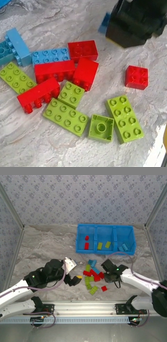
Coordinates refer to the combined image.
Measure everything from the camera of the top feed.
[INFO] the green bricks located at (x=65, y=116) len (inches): 2.5
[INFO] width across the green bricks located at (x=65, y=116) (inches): 1.3
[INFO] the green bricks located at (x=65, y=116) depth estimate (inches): 12.2
